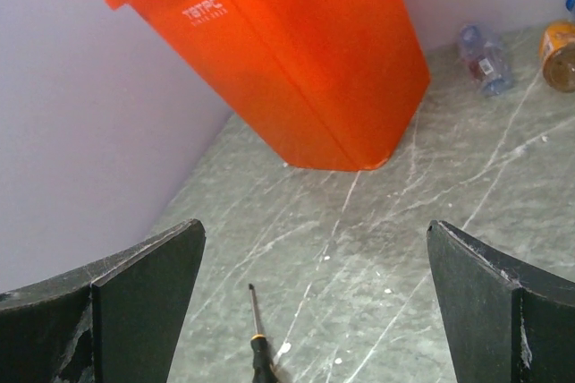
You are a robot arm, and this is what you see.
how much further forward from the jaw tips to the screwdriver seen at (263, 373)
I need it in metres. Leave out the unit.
0.032
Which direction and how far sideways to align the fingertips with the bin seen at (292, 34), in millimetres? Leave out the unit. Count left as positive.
37
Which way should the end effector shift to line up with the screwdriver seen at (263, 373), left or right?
left
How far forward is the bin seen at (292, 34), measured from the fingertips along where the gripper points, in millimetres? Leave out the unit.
323
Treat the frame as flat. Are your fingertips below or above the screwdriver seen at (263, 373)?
above
